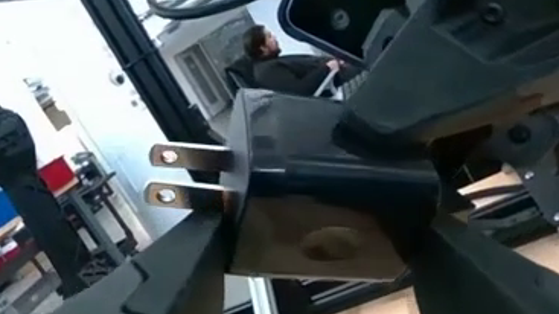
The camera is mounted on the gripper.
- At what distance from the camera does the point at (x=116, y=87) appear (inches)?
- about 158.3 in
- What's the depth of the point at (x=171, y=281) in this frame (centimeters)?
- about 7.0 cm
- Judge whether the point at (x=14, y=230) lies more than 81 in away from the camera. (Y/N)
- Y
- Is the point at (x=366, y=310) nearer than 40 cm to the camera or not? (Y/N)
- N
